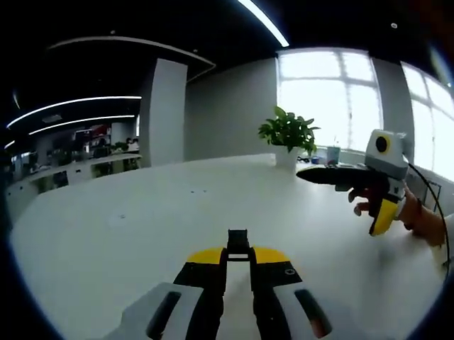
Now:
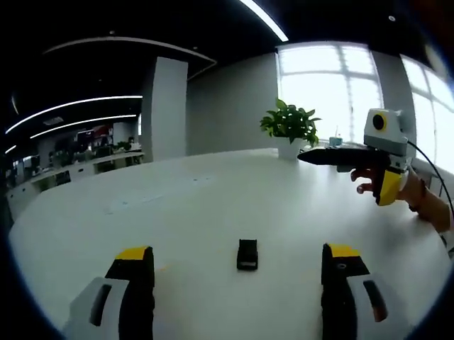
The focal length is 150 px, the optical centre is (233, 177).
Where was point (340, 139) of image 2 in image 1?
[338, 148]
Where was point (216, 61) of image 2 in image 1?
[215, 64]
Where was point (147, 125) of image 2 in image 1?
[146, 127]
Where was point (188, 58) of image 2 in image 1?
[188, 61]
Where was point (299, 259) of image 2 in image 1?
hidden
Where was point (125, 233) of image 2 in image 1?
[126, 247]
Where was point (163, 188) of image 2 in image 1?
[162, 199]
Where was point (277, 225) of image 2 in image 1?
[273, 242]
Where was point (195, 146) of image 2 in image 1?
[193, 150]
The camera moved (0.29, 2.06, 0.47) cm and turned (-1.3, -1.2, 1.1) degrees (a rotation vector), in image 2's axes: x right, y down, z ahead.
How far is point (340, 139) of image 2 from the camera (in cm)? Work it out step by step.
Match in image 1: (338, 148)
Lens distortion: too large to triangulate
Depth by eye: about 64.8 cm
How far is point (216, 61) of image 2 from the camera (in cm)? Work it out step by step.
Match in image 1: (215, 64)
Lens distortion: too large to triangulate
Depth by eye: about 235.4 cm
